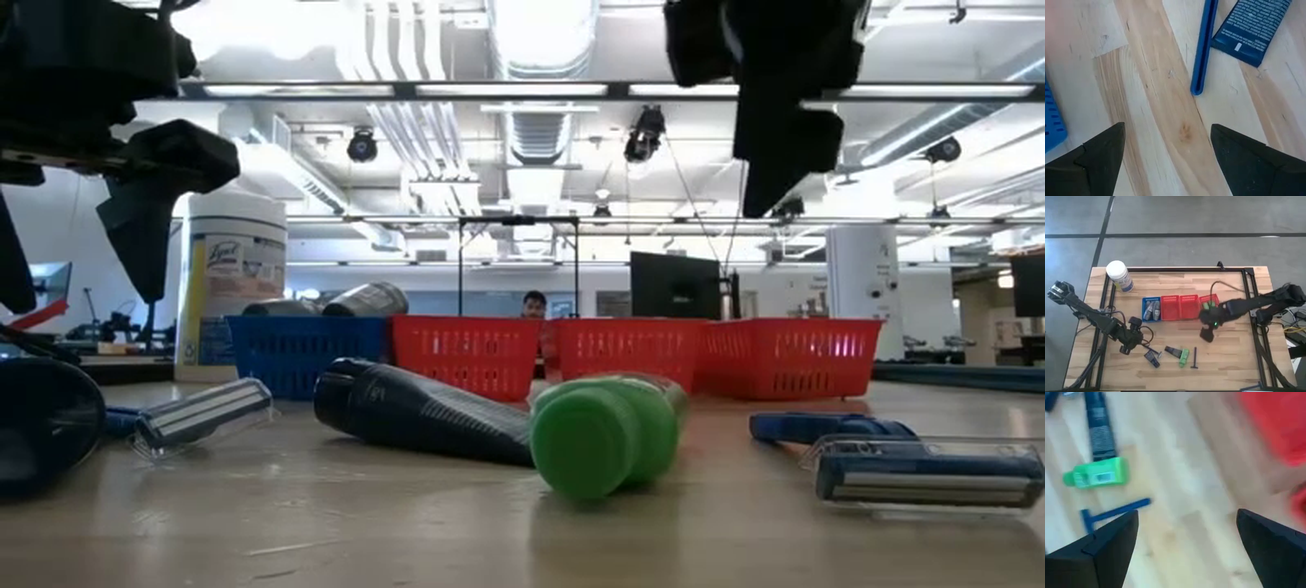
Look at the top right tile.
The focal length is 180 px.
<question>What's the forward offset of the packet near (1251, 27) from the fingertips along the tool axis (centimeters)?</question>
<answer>about 6.2 centimeters</answer>
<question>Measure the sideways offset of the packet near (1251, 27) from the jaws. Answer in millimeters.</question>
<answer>73 millimeters to the right</answer>
